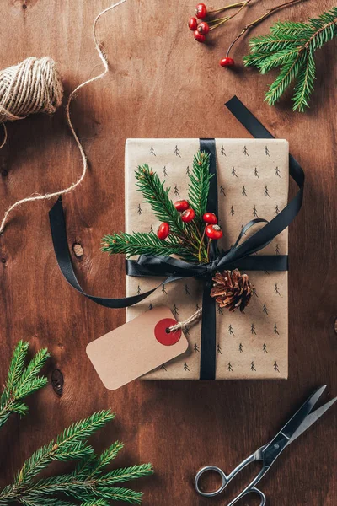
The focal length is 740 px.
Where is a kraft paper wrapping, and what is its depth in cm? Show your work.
Pixel: (237, 208)
Edge pixels: (198, 139), (238, 377)
Span in the image = √((238 - 198)² + (377 - 139)²) = 241 px
Real span ≈ 25.6 cm
Distance from the camera = focal length · real span / span in the image = 740 · 25.6 / 241 = 78.6 cm
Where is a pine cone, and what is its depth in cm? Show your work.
Pixel: (232, 289)
Edge pixels: (215, 275), (248, 304)
Span in the image = √((248 - 215)² + (304 - 275)²) = 44 px
Real span ≈ 4.4 cm
Distance from the camera = focal length · real span / span in the image = 740 · 4.4 / 44 = 74.0 cm
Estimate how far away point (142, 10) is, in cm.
87.0
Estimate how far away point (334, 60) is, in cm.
86.9
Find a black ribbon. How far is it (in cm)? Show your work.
Pixel: (216, 261)
Edge pixels: (97, 302), (302, 185)
Span in the image = √((302 - 97)² + (302 - 185)²) = 236 px
Real span ≈ 24.9 cm
Distance from the camera = focal length · real span / span in the image = 740 · 24.9 / 236 = 78.1 cm
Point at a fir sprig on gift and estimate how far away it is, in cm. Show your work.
Pixel: (168, 214)
Edge pixels: (131, 255), (209, 155)
Span in the image = √((209 - 131)² + (255 - 155)²) = 127 px
Real span ≈ 12.7 cm
Distance from the camera = focal length · real span / span in the image = 740 · 12.7 / 127 = 74.0 cm
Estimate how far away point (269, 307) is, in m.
0.797
